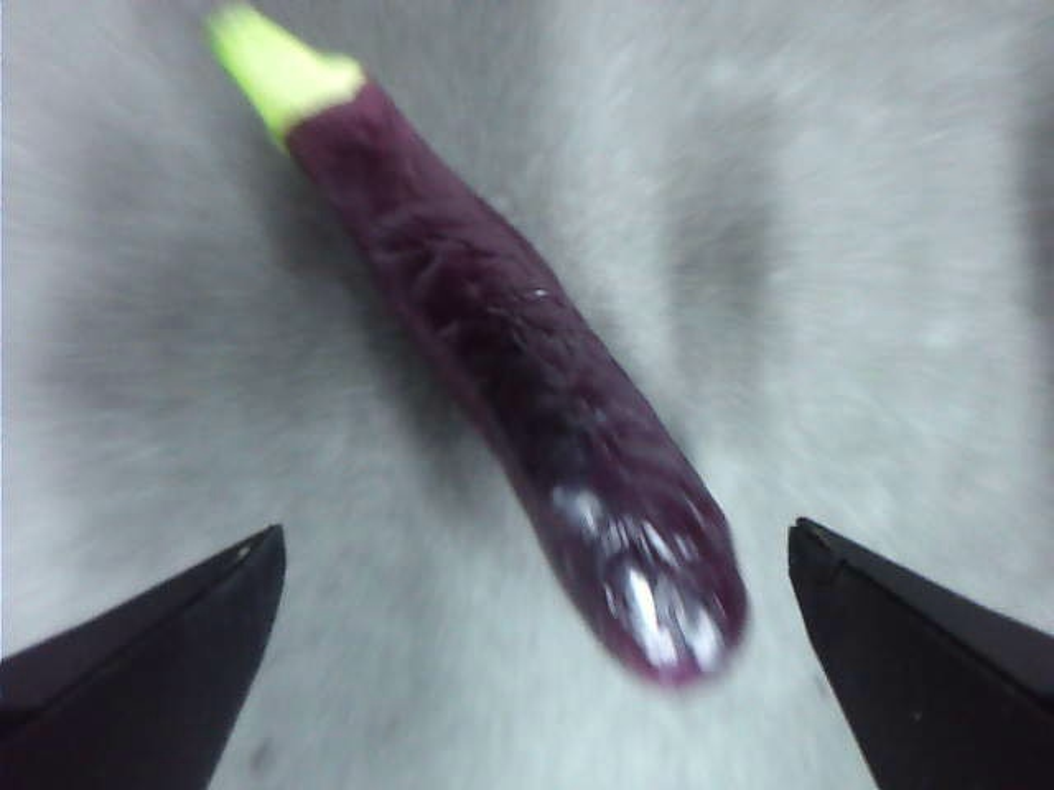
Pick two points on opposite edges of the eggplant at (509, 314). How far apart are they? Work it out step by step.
Real size ≈ 3.6 cm
Opposite edges: (434, 364), (559, 282)
Apparent size = √((559 - 434)² + (364 - 282)²) = 149 px
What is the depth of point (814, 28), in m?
0.224
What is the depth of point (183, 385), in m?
0.179
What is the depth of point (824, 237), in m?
0.223
